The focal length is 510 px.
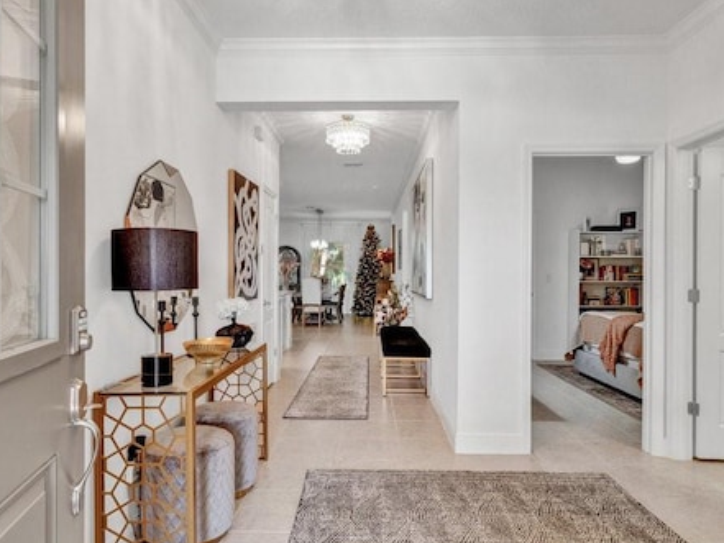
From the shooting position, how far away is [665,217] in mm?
3477

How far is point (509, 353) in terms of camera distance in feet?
11.5

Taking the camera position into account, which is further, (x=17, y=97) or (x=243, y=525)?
(x=243, y=525)

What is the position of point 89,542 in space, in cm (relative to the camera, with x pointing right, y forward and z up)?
(-105, 191, -104)

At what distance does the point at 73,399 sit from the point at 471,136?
3072 mm

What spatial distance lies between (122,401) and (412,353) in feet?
10.8

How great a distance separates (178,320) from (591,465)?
8.96 ft

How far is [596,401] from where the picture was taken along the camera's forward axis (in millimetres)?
5020

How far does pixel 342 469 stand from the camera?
3.12m

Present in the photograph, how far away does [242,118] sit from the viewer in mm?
4244

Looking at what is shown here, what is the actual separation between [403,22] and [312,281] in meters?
8.30

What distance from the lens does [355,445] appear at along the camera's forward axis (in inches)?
141

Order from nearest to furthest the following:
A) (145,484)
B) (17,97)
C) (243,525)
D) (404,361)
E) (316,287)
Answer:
(17,97) < (145,484) < (243,525) < (404,361) < (316,287)

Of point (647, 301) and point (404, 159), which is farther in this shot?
point (404, 159)

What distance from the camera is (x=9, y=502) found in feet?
2.61

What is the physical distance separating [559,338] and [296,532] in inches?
233

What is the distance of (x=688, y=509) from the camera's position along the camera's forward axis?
2716 mm

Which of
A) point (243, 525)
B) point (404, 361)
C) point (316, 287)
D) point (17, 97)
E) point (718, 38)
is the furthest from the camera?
point (316, 287)

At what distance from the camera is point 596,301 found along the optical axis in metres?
7.39

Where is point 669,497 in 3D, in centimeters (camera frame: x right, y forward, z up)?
(170, 285, -126)

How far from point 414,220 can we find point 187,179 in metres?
4.00

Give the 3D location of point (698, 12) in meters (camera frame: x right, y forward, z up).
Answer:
(2.02, 3.15, 1.56)

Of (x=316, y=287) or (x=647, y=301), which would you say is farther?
(x=316, y=287)
